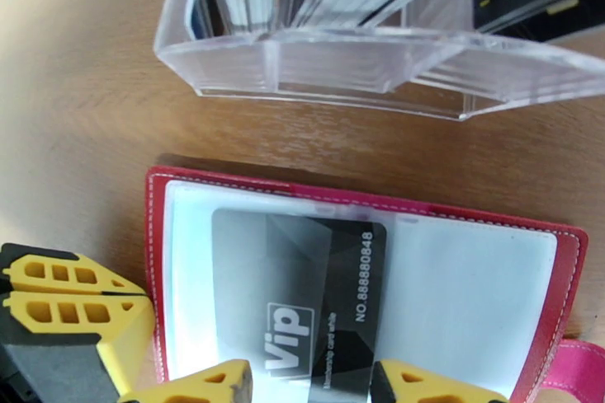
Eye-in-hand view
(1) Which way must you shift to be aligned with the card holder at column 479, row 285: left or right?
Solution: right
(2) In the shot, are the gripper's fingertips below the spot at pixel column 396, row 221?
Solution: Yes.
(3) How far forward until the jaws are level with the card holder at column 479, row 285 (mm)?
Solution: That'd be 17 mm.
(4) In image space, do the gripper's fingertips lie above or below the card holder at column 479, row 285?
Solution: In the picture, the gripper's fingertips are below the card holder at column 479, row 285.
